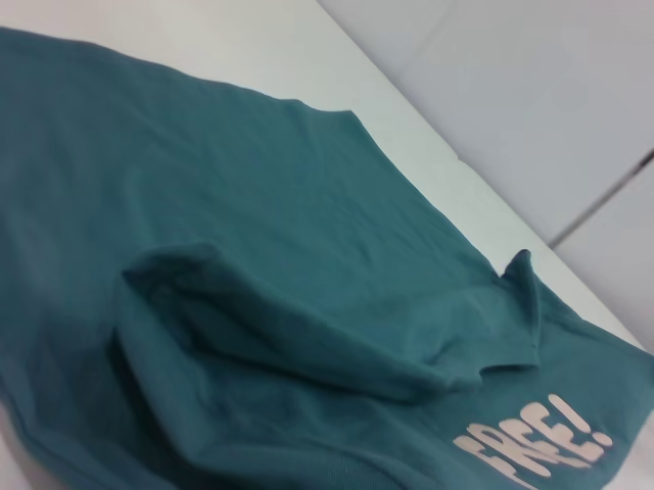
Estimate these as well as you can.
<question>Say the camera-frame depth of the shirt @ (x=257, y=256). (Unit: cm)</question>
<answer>Approximately 39.9cm</answer>
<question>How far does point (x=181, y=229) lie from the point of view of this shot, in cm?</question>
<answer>Approximately 36.9cm</answer>
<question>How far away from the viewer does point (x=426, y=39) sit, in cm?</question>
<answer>Approximately 102.3cm</answer>
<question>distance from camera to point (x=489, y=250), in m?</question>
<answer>Approximately 0.707m</answer>
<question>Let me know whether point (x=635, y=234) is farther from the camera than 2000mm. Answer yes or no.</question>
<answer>No</answer>
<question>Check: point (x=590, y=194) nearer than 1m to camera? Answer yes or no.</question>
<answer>Yes</answer>
